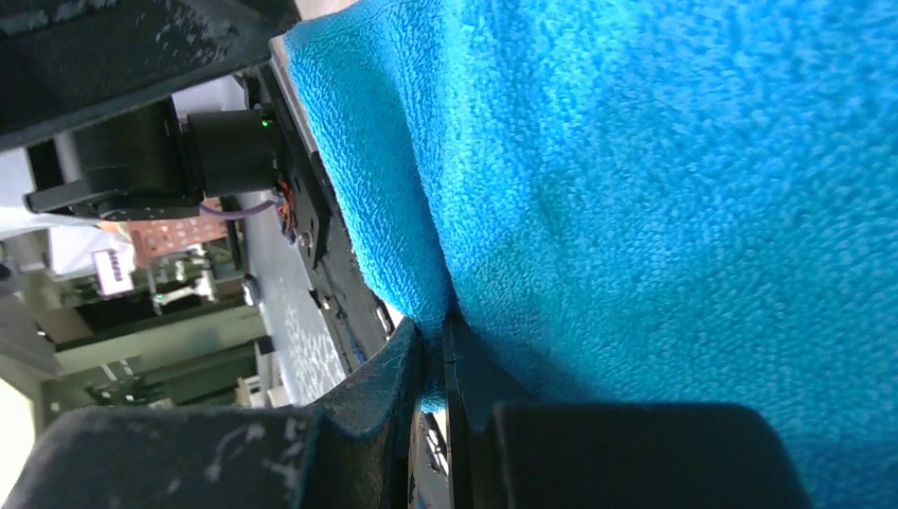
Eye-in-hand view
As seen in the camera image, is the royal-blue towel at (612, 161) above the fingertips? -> yes
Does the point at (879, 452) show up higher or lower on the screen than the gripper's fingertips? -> lower
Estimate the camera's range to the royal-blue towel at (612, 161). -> 0.082 metres
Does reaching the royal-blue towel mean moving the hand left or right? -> right
